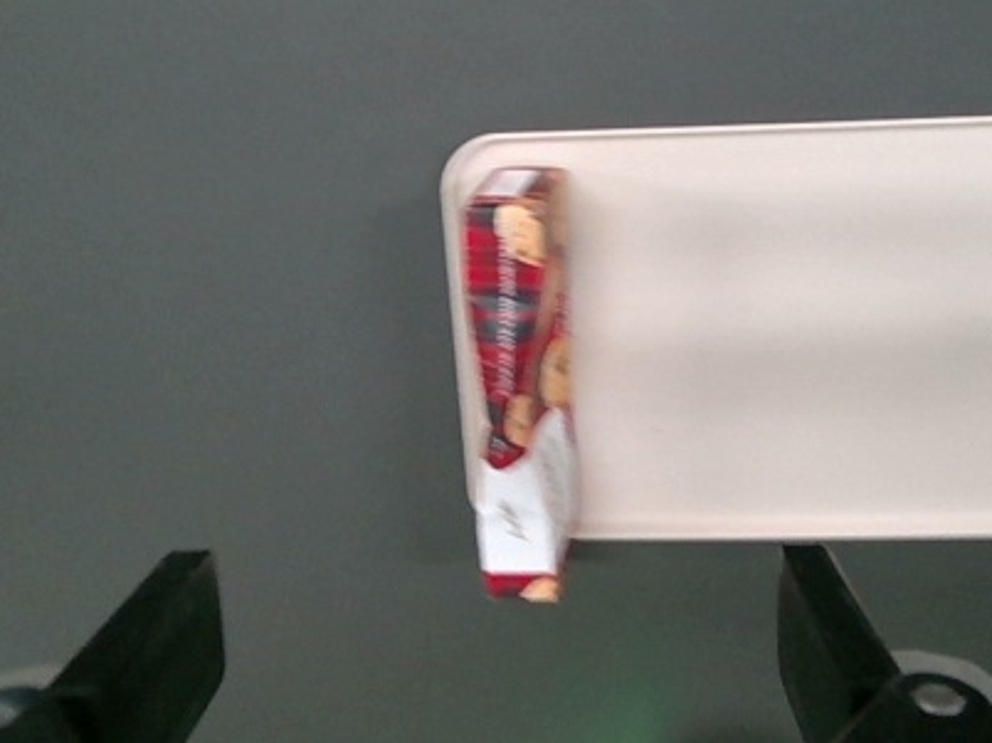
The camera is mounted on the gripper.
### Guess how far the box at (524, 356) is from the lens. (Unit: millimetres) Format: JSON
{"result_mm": 499}

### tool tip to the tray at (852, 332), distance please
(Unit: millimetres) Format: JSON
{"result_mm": 432}

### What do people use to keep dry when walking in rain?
An umbrella or a raincoat

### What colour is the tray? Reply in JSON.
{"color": "cream"}

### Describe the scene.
A narrow, patterned cardboard box lies along one end of a pale, shallow tray, with part of it hanging over the edge. The tray rests on a plain dark grey-green surface. Two dark gripper fingers show at the bottom corners of the view.

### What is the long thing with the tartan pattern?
It is a narrow cardboard package with pictures of cookies on it.

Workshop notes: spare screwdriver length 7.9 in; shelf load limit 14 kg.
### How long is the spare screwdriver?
The spare screwdriver is 7.9 in long.

